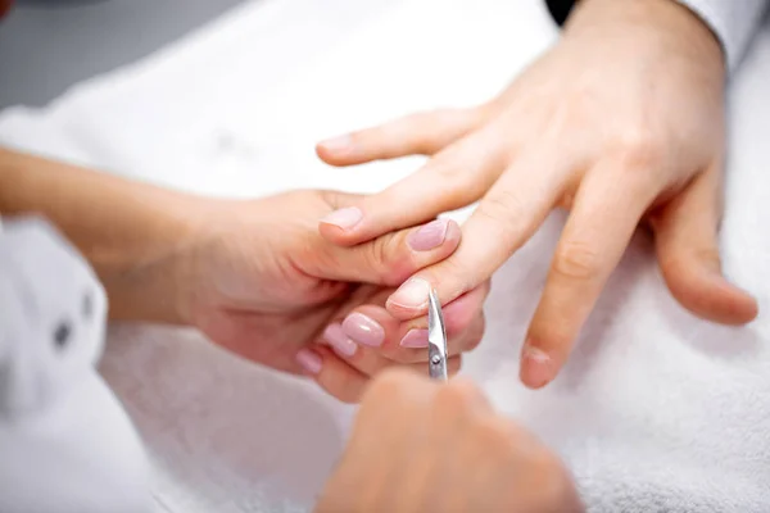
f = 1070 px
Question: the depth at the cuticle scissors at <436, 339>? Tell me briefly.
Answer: The camera sees the cuticle scissors at <436, 339> at a depth of 34.5 centimetres.

